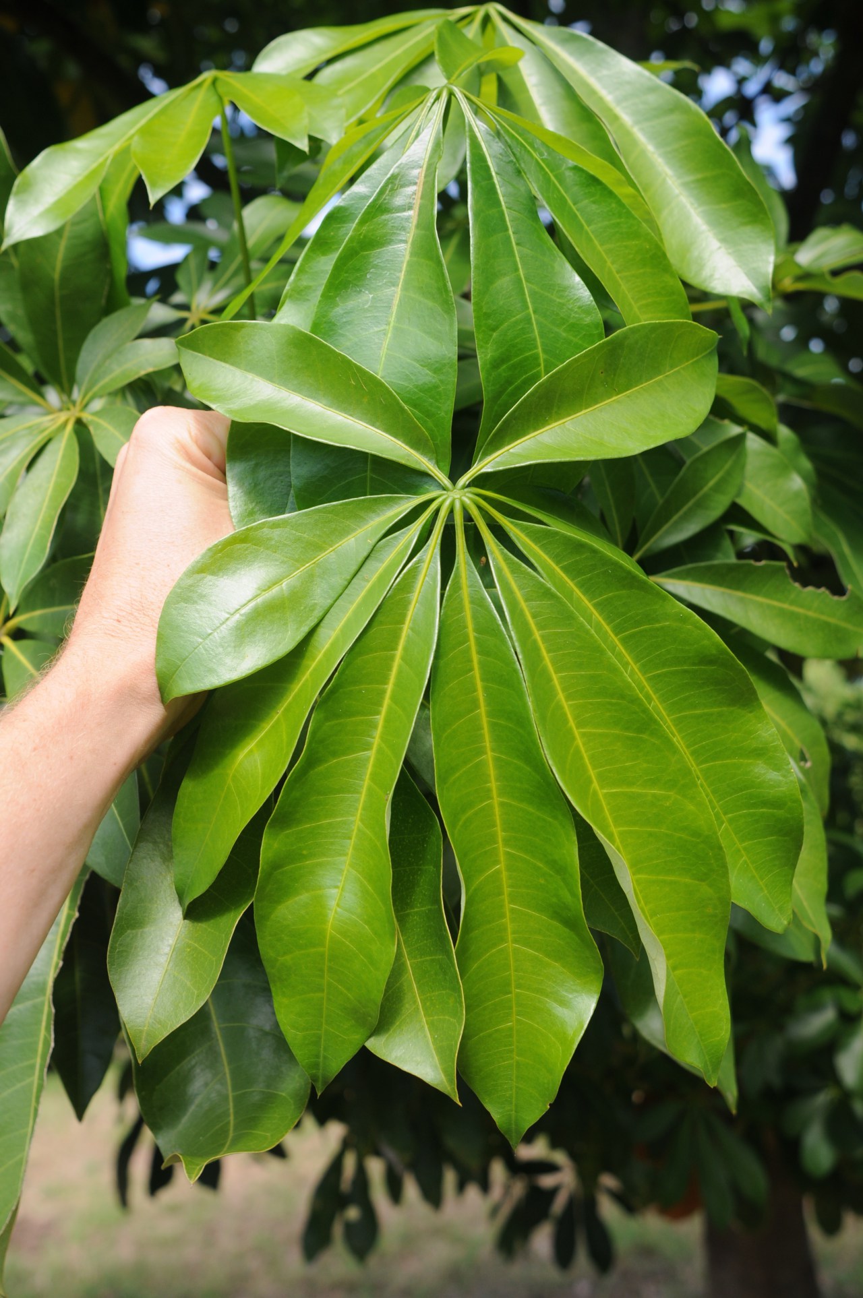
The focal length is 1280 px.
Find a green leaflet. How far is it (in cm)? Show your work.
Pixel: (509, 871)
Edge pixels: (462, 544), (534, 1121)
Apparent span = √((534 − 462)² + (1121 − 544)²) = 581 px
Physical span ≈ 17.5 cm
Distance from the camera = focal length × physical span ÷ apparent span = 1280 × 17.5 ÷ 581 = 38.6 cm
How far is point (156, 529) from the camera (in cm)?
43.7
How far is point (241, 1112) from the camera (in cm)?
41.7
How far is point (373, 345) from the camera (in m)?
0.409
